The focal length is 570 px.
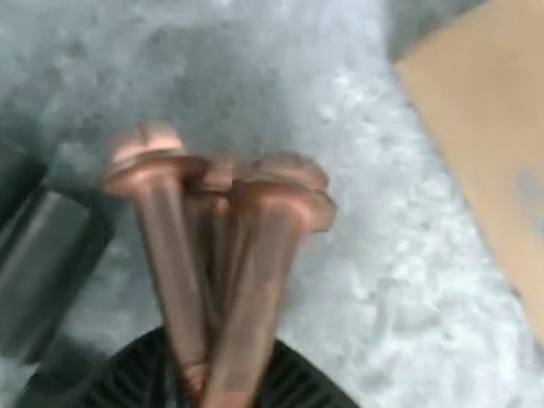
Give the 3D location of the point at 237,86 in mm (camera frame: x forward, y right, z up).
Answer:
(136, -8, 28)

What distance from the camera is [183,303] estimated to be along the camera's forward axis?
0.098 m

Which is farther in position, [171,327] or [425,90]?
[425,90]

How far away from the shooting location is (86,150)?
0.128 metres

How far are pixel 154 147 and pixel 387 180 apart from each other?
0.209 feet

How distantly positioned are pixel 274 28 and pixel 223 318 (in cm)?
7.4

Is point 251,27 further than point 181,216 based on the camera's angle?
Yes

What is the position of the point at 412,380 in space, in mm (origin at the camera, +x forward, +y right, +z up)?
(142, 35, -44)

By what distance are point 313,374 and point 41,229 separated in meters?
0.061

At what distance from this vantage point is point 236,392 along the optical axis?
0.095 metres

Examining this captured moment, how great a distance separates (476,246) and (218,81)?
7.6 cm

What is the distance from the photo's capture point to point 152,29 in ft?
0.433

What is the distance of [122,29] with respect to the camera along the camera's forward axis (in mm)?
131

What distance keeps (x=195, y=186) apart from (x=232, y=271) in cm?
1.8

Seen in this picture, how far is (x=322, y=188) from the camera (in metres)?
0.106

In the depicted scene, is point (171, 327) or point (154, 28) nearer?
point (171, 327)

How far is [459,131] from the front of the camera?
0.130 meters

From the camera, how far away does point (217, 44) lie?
0.443 ft

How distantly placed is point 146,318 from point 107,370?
0.029 metres

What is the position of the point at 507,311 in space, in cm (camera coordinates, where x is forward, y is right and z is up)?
(14.8, 6.0, -2.7)

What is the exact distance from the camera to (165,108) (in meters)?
0.132
